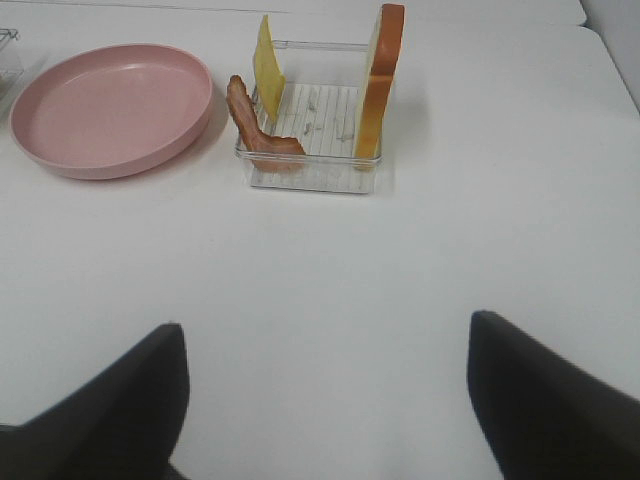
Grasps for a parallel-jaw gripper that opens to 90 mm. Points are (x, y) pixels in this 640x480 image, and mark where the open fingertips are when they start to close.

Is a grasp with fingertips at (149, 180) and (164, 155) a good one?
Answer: No

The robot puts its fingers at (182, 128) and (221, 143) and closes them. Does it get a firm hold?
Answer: Yes

